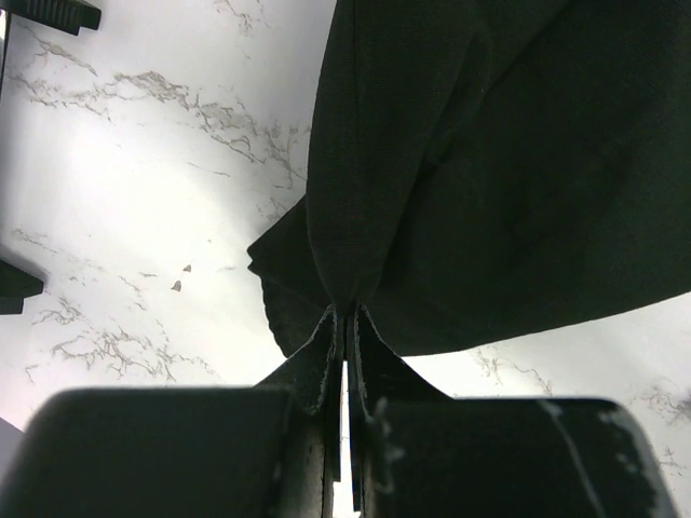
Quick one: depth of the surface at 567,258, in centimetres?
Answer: 19.4 centimetres.
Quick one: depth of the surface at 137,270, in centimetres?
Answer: 22.8 centimetres.
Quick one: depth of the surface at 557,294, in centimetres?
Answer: 20.0 centimetres.
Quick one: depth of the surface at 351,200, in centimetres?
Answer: 17.1 centimetres.
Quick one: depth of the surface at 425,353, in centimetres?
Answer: 22.3 centimetres.
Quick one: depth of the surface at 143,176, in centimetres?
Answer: 20.7 centimetres.
